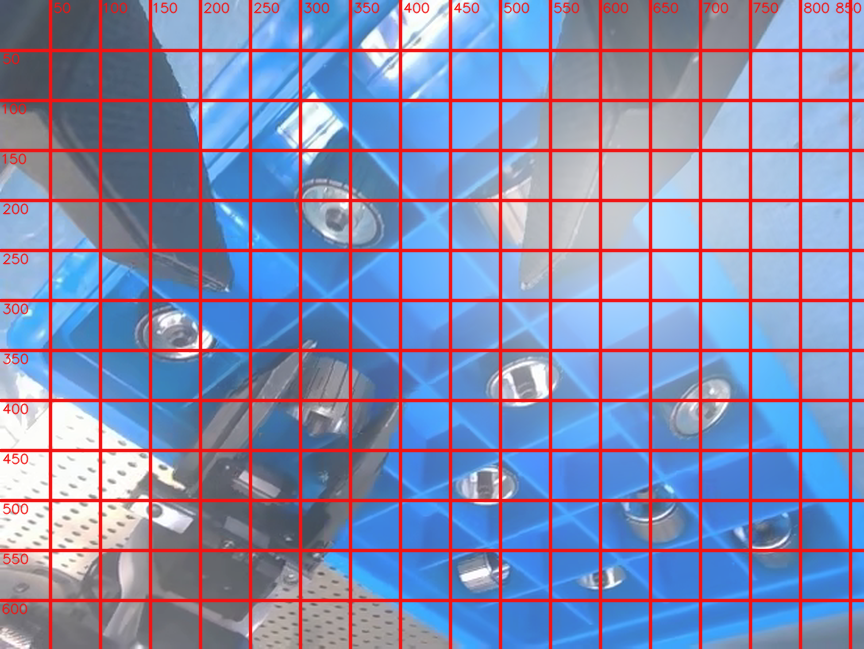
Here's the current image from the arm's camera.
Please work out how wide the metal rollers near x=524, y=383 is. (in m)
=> About 0.032 metres, judging by the image.
